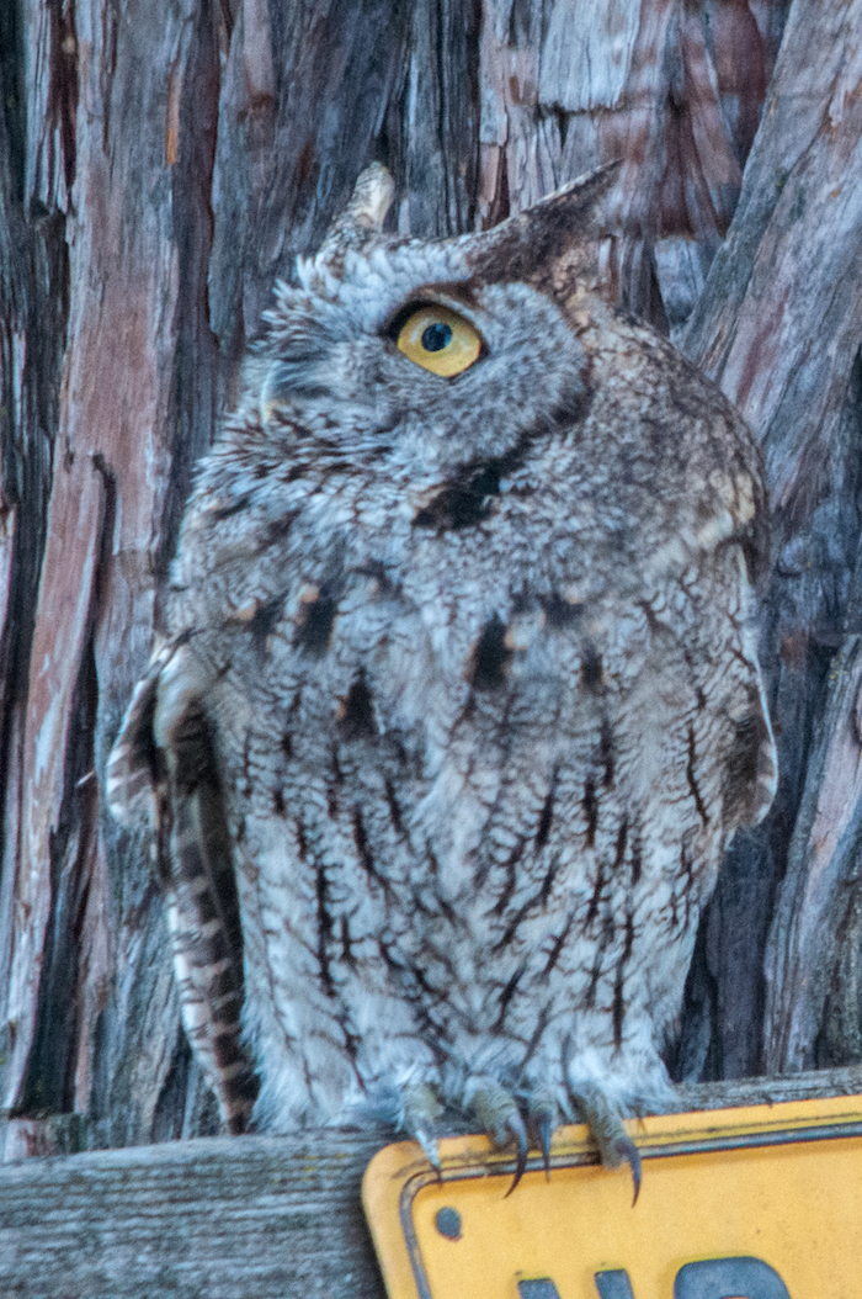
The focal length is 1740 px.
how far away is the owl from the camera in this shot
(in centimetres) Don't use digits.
Thirty-one centimetres
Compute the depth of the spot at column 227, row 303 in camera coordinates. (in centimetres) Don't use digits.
Thirty-five centimetres
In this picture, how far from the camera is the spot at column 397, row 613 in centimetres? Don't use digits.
Thirty-one centimetres
